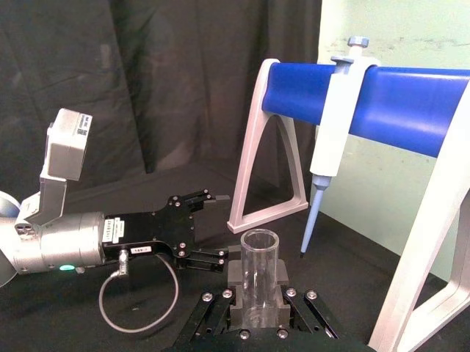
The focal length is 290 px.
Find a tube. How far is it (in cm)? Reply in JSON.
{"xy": [260, 242], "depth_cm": 14.4}
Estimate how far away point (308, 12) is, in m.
0.707
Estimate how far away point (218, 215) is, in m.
0.555
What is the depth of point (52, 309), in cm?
36.9
